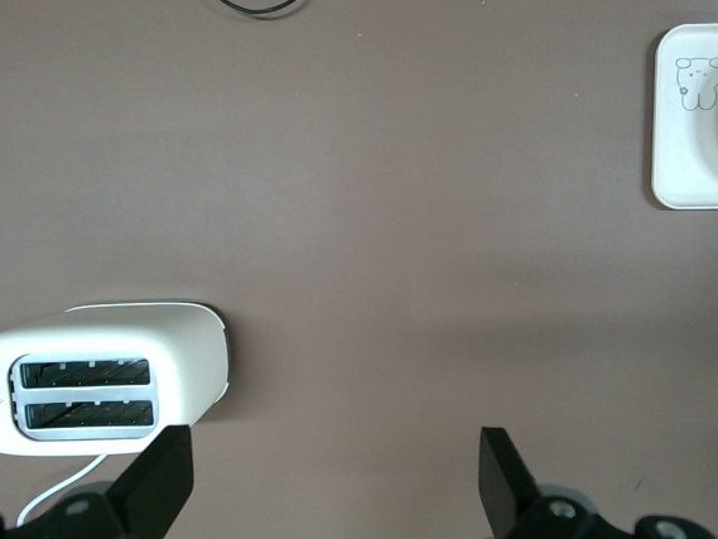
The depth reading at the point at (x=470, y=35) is 23.6 inches.
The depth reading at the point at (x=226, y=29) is 23.8 inches.
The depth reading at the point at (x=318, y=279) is 24.7 inches.
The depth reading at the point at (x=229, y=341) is 25.0 inches.
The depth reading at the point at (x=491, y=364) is 24.8 inches.
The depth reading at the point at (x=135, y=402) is 20.9 inches.
